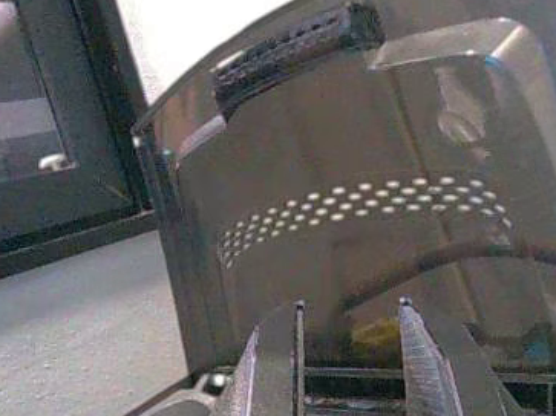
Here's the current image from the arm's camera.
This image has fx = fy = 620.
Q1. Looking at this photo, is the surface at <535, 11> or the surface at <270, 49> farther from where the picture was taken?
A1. The surface at <270, 49>

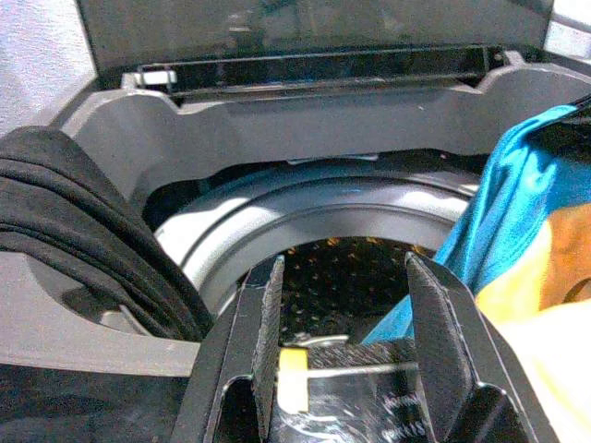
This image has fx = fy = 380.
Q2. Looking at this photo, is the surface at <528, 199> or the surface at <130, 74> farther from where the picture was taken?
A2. The surface at <130, 74>

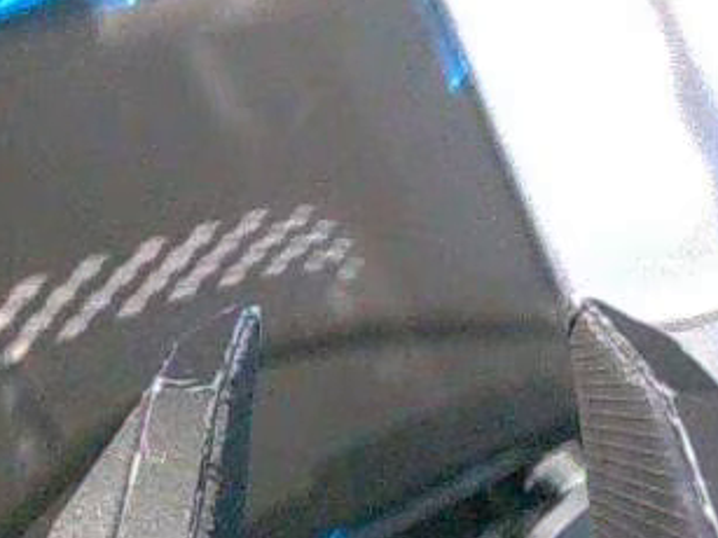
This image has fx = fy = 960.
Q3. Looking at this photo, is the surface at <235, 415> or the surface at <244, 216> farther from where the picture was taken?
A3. The surface at <244, 216>

